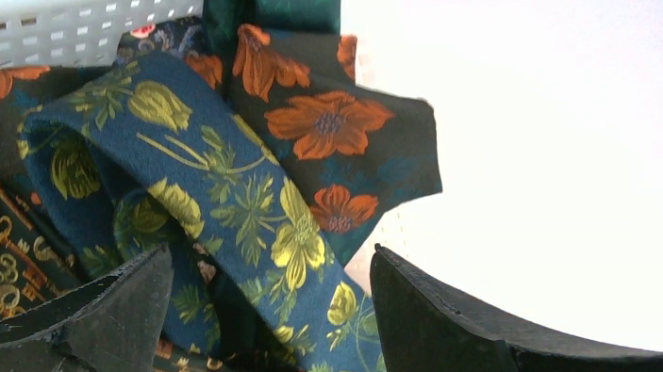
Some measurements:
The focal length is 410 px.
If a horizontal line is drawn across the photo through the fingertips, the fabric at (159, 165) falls above it.
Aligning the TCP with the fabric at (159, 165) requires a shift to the left.
